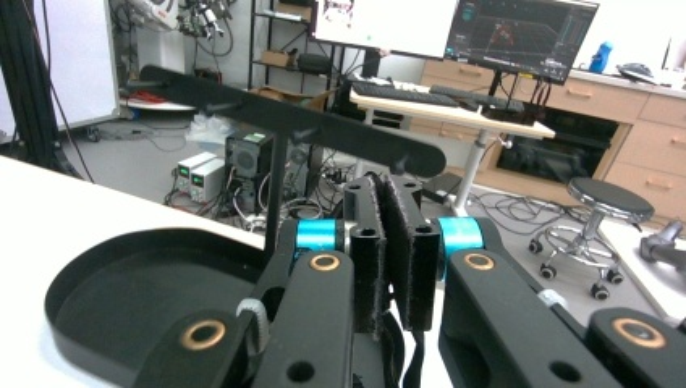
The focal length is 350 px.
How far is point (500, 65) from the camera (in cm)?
158.3
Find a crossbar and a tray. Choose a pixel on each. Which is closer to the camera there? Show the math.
Crossbar: at (283, 118), depth ≈ 25.5 cm
Tray: at (122, 298), depth ≈ 31.2 cm
Compare the depths: 25.5 < 31.2
Closer to the camera: crossbar
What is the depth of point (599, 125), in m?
2.194
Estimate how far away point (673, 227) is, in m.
1.923
